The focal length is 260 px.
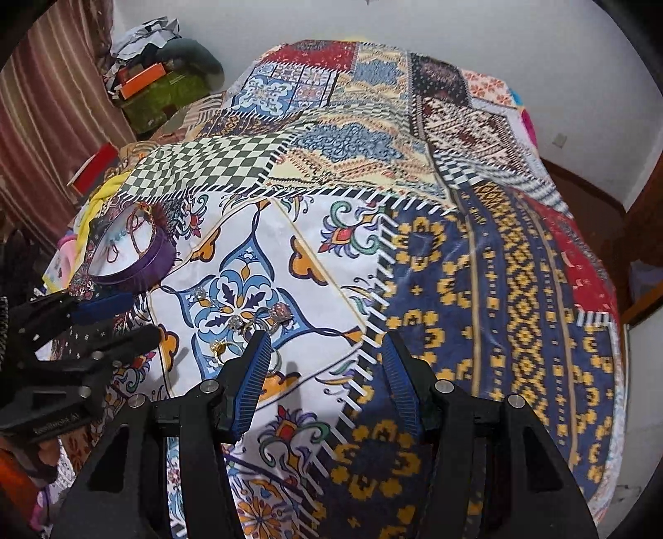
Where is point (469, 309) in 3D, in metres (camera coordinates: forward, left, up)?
(0.125, -0.082, -0.019)

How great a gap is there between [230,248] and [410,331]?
0.477ft

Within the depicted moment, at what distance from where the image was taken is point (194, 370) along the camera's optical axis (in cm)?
15.8

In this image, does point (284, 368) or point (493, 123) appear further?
point (493, 123)

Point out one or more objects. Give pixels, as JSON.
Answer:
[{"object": "rings", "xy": [245, 328]}]

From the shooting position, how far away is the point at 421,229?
0.174 meters

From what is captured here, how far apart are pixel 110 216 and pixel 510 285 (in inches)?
16.48

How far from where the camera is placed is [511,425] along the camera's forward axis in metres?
0.048

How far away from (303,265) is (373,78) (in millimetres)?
535

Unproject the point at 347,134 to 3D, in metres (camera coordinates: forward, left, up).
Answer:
(0.286, -0.030, 0.174)

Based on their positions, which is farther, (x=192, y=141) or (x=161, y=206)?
(x=192, y=141)

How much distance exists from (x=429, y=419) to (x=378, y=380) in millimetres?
69

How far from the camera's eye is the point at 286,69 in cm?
46.4

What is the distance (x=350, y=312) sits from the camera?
0.167m

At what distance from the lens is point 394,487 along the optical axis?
0.249 feet

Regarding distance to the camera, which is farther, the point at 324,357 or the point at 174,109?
the point at 174,109

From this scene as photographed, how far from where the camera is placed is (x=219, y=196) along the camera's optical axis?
21.0cm

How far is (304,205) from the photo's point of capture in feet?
0.624
